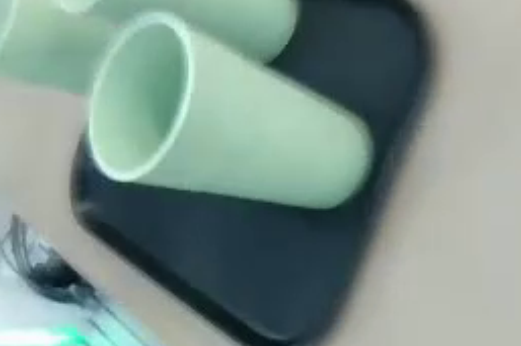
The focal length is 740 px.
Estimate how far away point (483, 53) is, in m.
0.42
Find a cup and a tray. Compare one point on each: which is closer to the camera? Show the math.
Cup: at (187, 114), depth ≈ 33.4 cm
Tray: at (264, 270), depth ≈ 51.1 cm
Comparison: 33.4 < 51.1
Closer: cup
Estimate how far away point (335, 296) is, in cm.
46.6
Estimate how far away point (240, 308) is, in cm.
52.3
